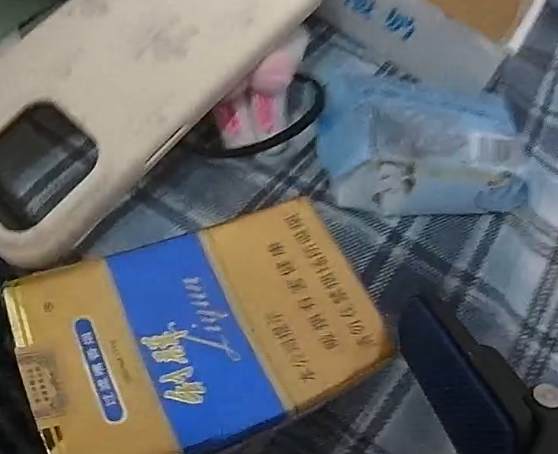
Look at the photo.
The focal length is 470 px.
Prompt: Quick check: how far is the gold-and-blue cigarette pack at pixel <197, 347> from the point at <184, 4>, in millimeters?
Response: Straight line: 116 millimeters.

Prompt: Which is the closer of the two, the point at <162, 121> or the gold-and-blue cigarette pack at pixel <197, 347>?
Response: I'd say the gold-and-blue cigarette pack at pixel <197, 347>.

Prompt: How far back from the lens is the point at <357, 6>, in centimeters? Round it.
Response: 18 centimeters from the camera.

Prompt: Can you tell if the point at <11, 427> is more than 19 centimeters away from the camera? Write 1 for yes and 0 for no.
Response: 0

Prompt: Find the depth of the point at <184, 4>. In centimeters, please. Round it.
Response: I'd estimate 15 centimeters.

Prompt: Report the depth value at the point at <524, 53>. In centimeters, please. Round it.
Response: Close to 21 centimeters.

